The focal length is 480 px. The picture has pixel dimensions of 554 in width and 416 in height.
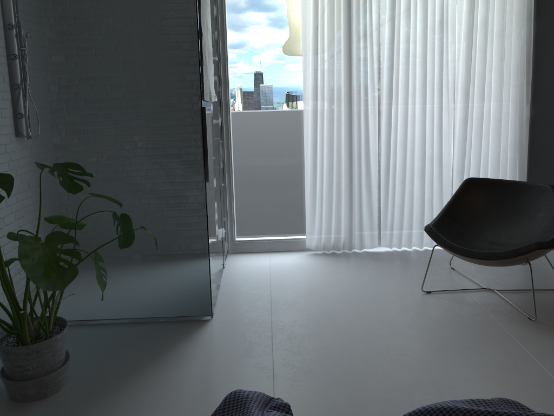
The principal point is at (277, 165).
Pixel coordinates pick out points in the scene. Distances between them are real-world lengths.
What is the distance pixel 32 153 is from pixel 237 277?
64.5 inches

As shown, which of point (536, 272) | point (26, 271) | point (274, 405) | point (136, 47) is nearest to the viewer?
point (274, 405)

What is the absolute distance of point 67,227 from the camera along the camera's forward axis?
244 centimetres

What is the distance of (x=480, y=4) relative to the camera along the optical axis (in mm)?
3790

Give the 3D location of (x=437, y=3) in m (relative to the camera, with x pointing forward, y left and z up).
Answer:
(3.76, -1.26, 1.27)

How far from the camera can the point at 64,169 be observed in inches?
89.5

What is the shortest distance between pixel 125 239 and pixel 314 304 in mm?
1270

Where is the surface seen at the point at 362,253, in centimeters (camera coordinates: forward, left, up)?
(397, -71, -73)

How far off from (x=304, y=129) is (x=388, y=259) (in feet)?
4.06

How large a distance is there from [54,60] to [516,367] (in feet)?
9.39

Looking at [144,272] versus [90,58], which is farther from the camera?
[144,272]

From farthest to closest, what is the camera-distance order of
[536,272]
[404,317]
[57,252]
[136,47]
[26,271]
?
[536,272], [404,317], [136,47], [57,252], [26,271]

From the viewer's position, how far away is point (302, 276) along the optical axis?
3.51m

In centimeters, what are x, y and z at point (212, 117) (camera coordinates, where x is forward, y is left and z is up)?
(322, 44, 32)

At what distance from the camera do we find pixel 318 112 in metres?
3.88

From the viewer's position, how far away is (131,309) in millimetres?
2866

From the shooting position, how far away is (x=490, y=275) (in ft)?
11.3

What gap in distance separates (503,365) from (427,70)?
7.61ft

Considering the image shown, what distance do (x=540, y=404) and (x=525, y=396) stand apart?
69 mm

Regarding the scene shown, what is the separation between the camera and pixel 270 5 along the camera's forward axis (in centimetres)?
384

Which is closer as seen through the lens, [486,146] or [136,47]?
[136,47]

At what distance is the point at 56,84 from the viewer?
2.66 metres

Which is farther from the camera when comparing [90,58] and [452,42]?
[452,42]
